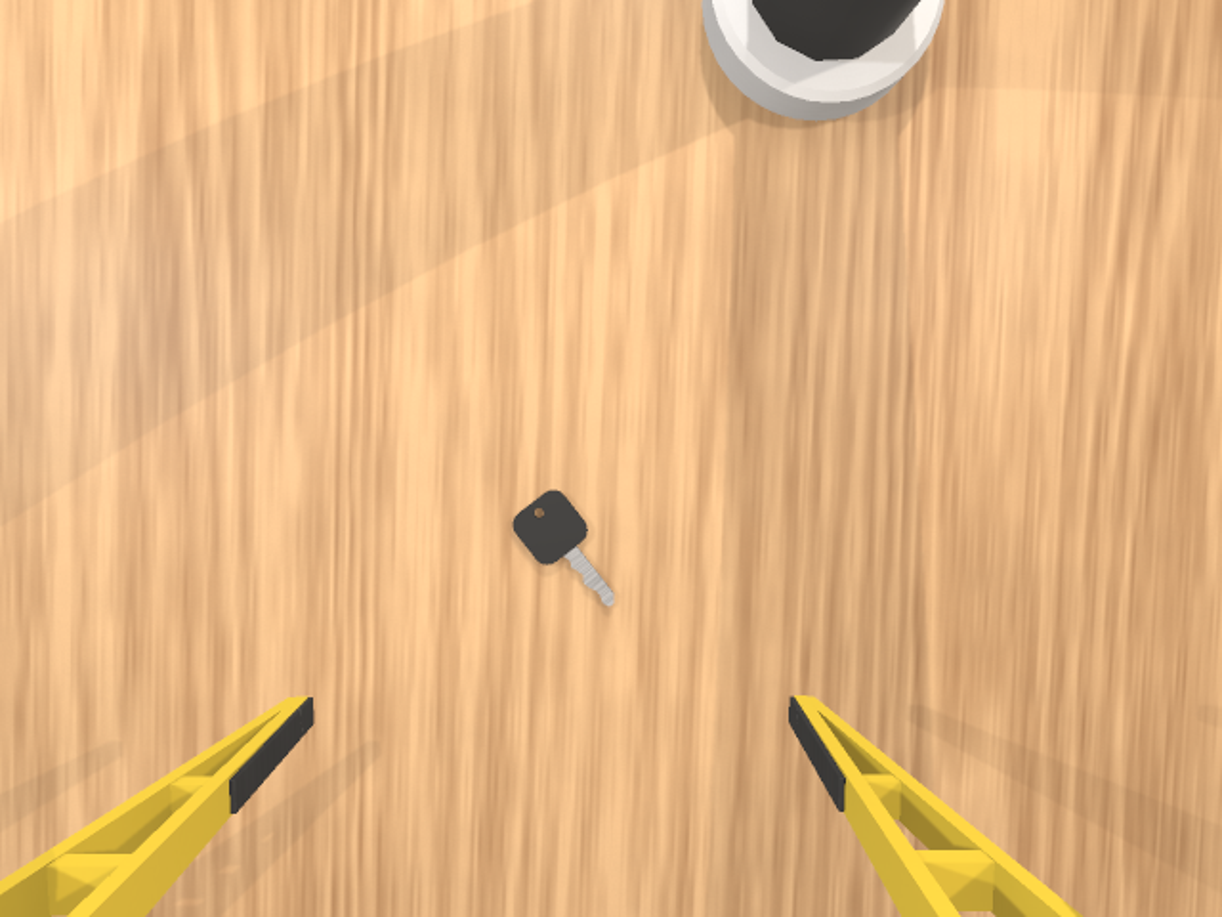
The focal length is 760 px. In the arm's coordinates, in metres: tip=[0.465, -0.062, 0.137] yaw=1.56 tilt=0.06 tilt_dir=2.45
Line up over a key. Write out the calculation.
Key: pixel (558, 537)
Where the gripper would land: (562, 550)
Gap right in the picture ≈ -0.002 m
Gap up in the picture ≈ 0.005 m
Picture right, in the arm's axes = (cos(yaw), sin(yaw)) = (cos(1.56), sin(1.56)) = (0.011, 1.000)
Picture up, in the arm's axes = (-sin(yaw), cos(yaw)) = (-1.000, 0.011)
Move = gap right × picture right + gap up × picture up = -0.002 × (0.011, 1.000) + 0.005 × (-1.000, 0.011) = (-0.005, -0.002) m
Goal = tip + move = (0.465, -0.062) + (-0.005, -0.002) = (0.460, -0.064) m
Length of the move = √((-0.005)² + (-0.002)²) = 0.005 m
Lined up to begin with (within 0.02 m)? 0.005 < 0.02, so yes
